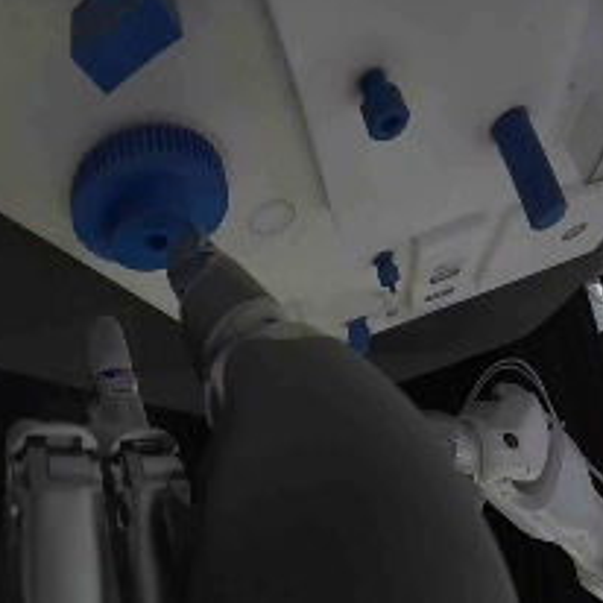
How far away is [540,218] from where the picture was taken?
0.457ft

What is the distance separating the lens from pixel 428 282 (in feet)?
0.994

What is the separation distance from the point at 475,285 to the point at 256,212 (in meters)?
0.260

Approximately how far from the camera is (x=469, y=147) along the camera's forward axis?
161 millimetres

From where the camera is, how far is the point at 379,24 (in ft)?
0.337

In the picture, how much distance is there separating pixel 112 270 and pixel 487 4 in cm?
17.8

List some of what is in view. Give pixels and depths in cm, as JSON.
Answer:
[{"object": "blue block", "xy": [121, 10], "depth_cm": 6.6}]

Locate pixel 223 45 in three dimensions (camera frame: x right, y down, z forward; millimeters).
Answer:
(-20, -62, 109)

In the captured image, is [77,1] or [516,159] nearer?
[77,1]

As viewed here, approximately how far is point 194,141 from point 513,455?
435mm

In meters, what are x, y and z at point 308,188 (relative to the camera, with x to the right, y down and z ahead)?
(0.004, -0.041, 0.180)

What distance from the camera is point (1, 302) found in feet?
0.568

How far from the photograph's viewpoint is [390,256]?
0.848 ft

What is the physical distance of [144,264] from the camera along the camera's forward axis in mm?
147

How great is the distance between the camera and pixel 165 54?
0.104 meters

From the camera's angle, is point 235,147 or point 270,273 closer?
point 235,147

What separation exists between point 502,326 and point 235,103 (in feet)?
1.882

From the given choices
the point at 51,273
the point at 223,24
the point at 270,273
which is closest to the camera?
the point at 223,24
